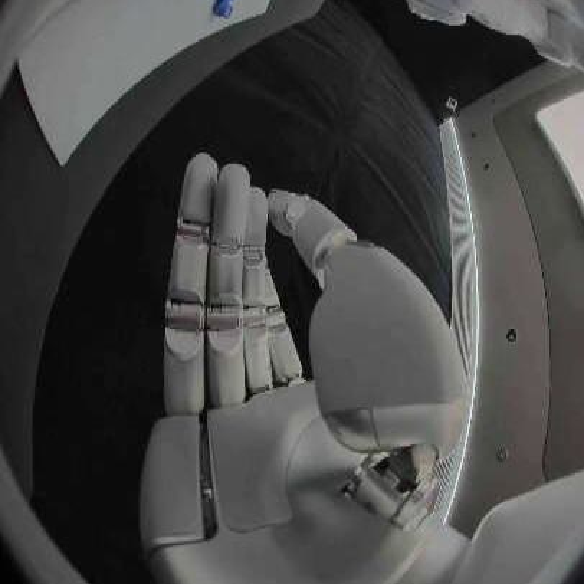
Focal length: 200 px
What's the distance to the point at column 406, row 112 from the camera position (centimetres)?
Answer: About 113.4 cm
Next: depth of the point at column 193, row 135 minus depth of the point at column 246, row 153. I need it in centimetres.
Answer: About -8.6 cm
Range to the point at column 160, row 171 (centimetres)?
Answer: About 43.6 cm
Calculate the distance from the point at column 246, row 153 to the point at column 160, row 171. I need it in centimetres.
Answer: About 27.7 cm
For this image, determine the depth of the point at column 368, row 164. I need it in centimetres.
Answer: About 85.6 cm
